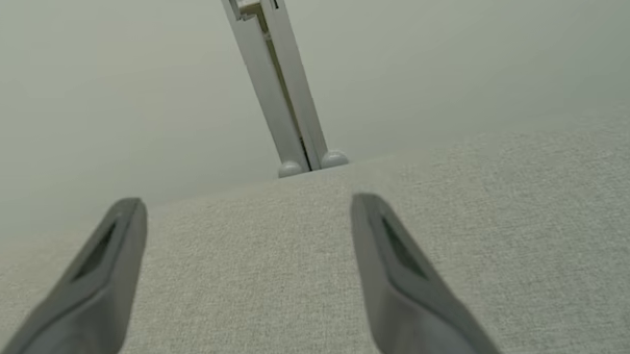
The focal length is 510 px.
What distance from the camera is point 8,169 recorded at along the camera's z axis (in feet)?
2.768

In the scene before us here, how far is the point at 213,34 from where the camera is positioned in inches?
27.90

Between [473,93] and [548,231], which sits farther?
[473,93]

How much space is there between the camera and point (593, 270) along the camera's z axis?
0.968 ft

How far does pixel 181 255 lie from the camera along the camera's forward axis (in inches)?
16.02

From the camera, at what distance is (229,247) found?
1.315 ft

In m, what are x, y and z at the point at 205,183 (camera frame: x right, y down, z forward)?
(-0.177, 0.012, 0.830)

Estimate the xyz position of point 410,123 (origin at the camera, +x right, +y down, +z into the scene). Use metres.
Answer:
(0.134, -0.076, 0.761)

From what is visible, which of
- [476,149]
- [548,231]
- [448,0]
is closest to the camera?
[548,231]

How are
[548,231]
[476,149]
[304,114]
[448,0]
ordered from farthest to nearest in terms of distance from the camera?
1. [304,114]
2. [448,0]
3. [476,149]
4. [548,231]

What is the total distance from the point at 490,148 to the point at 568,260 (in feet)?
0.484

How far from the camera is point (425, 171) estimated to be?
43.4 centimetres

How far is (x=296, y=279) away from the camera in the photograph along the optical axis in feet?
1.127

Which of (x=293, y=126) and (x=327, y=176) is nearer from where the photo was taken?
(x=327, y=176)

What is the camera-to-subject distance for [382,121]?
76.2 centimetres

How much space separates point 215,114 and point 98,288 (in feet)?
2.309

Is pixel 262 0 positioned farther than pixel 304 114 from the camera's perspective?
No

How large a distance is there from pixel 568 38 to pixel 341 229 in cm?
47.2

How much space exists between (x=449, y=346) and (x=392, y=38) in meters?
0.661

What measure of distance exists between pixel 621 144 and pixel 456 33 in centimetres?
34.0

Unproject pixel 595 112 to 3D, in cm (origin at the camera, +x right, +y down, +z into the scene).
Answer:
(22.6, -5.2, 45.8)

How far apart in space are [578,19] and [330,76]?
0.999 feet

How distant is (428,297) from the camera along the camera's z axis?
0.288 ft
